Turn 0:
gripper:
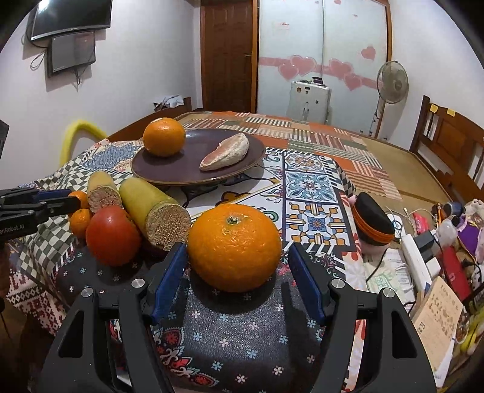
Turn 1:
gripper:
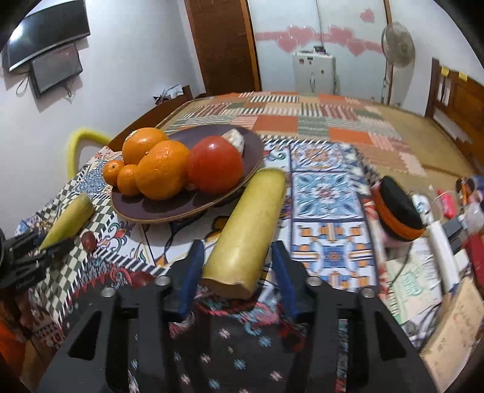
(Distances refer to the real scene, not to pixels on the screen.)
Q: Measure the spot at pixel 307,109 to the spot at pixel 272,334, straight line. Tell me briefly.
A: About 94.4 cm, straight-line.
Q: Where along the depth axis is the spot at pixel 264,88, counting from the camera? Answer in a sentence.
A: The depth is 177.7 cm.
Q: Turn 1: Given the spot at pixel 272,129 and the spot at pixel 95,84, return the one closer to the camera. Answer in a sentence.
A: The closer one is the spot at pixel 272,129.
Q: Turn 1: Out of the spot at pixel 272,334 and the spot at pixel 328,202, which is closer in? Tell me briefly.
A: the spot at pixel 272,334
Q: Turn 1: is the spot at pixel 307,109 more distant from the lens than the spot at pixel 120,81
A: No
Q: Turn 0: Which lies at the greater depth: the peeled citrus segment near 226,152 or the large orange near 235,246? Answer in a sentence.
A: The peeled citrus segment lies farther out.
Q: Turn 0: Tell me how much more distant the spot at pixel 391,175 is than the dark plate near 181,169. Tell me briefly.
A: 41.1 cm behind.
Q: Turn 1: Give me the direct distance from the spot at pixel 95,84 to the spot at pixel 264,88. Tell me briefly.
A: Close to 166.8 cm.
